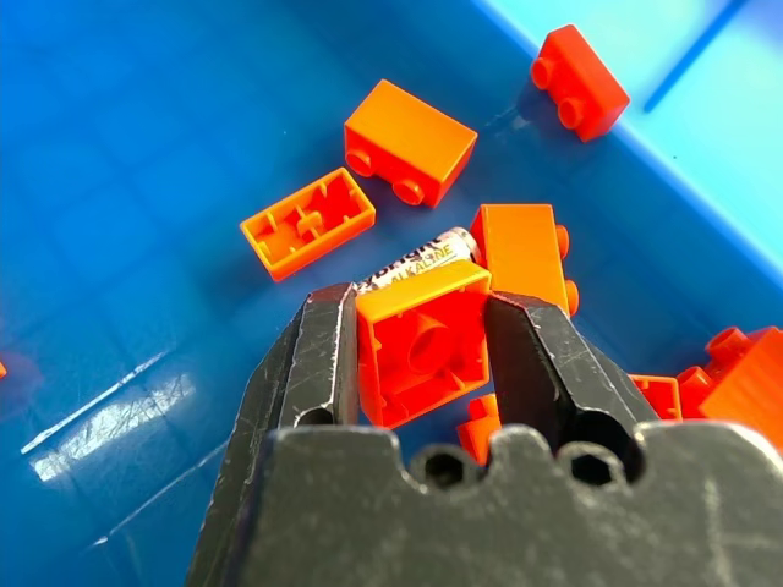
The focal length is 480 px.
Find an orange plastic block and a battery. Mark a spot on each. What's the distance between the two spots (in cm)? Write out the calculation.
Orange plastic block: pixel (404, 141), depth ≈ 14.6 cm
Battery: pixel (455, 245), depth ≈ 13.2 cm
Gap across the image ≈ 3.6 cm
Depth gap = 14.6 - 13.2 = 1.4 cm
Total distance = √(gap across the image² + depth gap²) = √(3.6² + 1.4²) = 3.9 cm
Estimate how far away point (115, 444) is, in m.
0.14
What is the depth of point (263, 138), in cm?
17.0
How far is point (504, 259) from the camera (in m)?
0.13
